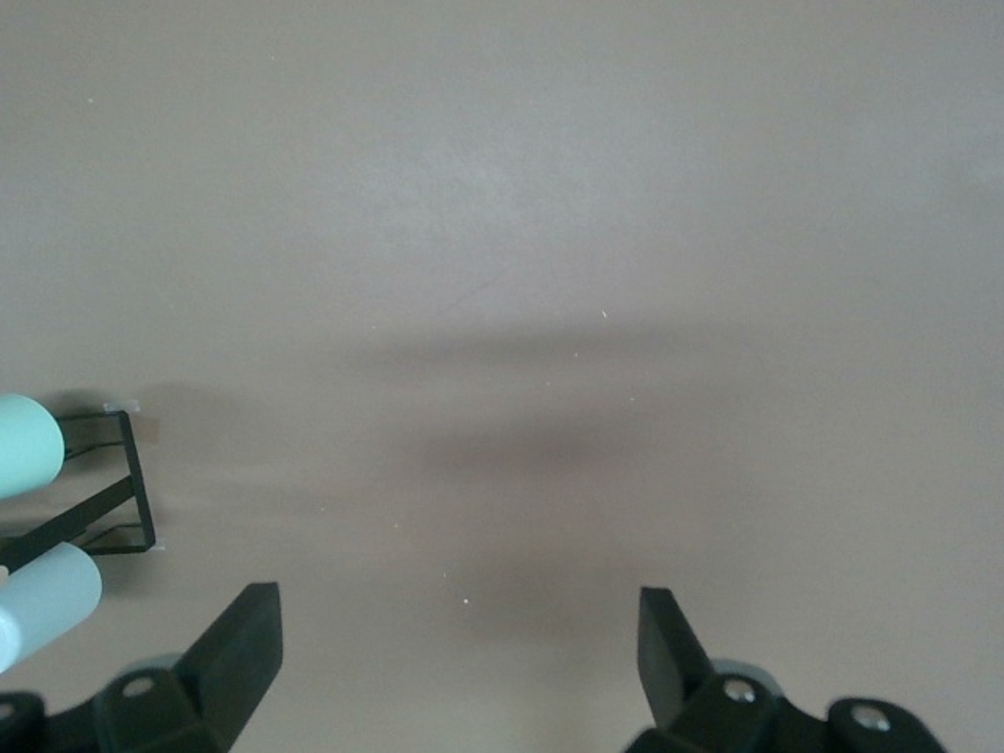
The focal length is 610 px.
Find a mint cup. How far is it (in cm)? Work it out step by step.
Location: (25, 443)
Edges: (32, 399), (32, 490)
Span in pixels = 490 - 399 = 91 px
Real span: about 6.7 cm
Distance from the camera = focal length * real span / span in pixels = 610 * 6.7 / 91 = 44.9 cm
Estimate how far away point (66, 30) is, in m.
0.47
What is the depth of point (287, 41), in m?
0.48
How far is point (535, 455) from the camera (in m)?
0.55
